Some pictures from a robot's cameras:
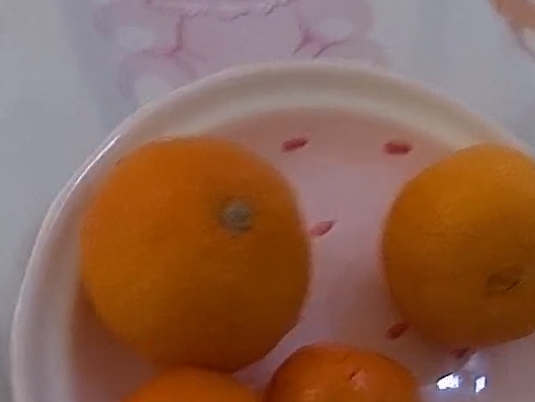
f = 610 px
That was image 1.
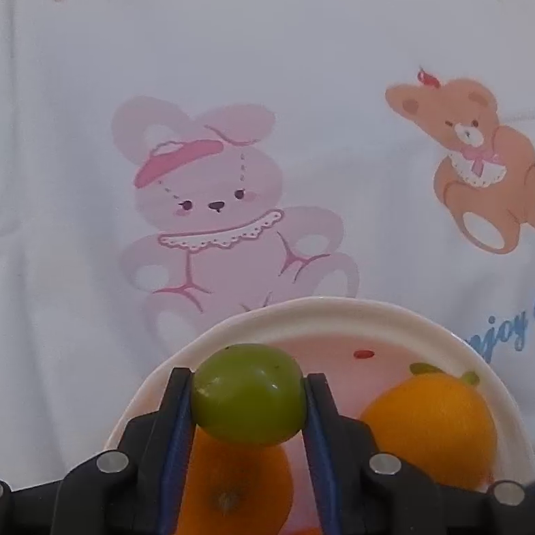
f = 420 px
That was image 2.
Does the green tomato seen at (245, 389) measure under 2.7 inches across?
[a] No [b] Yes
b
